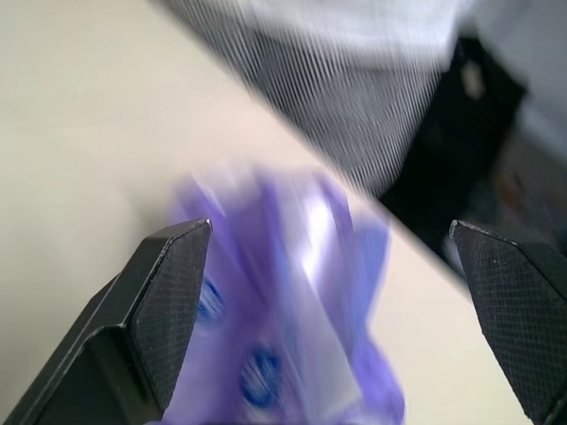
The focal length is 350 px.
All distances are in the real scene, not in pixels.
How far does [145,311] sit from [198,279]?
32 mm

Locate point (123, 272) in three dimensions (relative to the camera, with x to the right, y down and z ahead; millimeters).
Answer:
(-30, 12, 68)

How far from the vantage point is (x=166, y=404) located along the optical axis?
0.070 meters

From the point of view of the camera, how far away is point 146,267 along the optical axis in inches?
2.69

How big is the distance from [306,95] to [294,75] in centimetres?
2.6

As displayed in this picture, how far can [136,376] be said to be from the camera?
63 mm

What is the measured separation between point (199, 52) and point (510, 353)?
394 millimetres

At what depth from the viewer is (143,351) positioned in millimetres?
62

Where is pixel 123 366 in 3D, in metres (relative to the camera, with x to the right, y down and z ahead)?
(-0.027, 0.027, 0.060)

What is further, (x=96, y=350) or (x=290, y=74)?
(x=290, y=74)

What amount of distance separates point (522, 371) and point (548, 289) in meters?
0.021

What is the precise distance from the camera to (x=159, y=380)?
0.067 meters

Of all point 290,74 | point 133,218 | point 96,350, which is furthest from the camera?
point 290,74

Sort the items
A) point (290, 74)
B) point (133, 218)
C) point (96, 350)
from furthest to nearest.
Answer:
1. point (290, 74)
2. point (133, 218)
3. point (96, 350)

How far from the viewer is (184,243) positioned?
0.269 ft

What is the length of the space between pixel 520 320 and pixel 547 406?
1.6cm

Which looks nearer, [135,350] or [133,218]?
[135,350]

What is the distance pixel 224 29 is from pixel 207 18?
0.019 metres

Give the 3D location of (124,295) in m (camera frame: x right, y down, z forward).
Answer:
(-0.028, 0.015, 0.062)

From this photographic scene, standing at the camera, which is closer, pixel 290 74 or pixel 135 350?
pixel 135 350

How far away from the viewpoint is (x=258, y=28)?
0.360m

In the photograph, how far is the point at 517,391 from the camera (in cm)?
7.4

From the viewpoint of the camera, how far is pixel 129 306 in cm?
6.0
